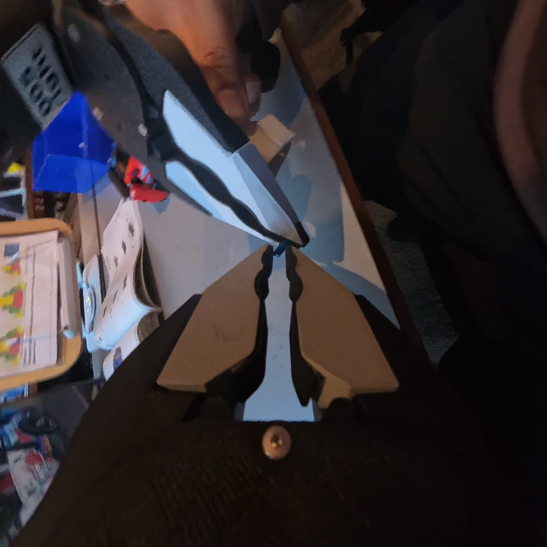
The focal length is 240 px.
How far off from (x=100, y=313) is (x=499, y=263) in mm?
584

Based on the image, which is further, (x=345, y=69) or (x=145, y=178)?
(x=145, y=178)

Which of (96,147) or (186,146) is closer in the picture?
(186,146)

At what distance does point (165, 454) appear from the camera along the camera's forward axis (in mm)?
49

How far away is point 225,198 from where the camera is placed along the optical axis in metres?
0.15

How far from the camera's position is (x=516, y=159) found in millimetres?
147

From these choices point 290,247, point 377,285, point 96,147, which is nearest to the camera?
point 290,247

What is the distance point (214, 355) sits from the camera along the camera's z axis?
0.238 feet

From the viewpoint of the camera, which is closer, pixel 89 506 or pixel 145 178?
pixel 89 506

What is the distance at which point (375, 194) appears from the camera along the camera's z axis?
0.981ft

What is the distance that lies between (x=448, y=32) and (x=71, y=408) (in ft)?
2.57

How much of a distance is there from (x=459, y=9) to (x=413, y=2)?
691 mm

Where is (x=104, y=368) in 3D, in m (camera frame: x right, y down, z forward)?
(-0.294, 0.166, 0.436)

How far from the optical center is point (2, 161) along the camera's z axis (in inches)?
4.71

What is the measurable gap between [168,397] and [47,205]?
2.32 meters

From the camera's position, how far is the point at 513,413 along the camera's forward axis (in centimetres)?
19.1

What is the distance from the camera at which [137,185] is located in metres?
0.32

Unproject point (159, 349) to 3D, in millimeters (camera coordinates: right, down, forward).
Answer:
(-34, 23, 75)

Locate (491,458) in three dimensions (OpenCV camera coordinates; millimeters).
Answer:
(179, 152, 198)

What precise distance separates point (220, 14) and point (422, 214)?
0.770ft

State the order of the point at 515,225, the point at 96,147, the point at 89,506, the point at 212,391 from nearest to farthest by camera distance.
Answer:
1. the point at 89,506
2. the point at 212,391
3. the point at 515,225
4. the point at 96,147

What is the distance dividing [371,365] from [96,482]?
66 millimetres

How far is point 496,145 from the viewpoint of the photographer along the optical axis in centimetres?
18.6
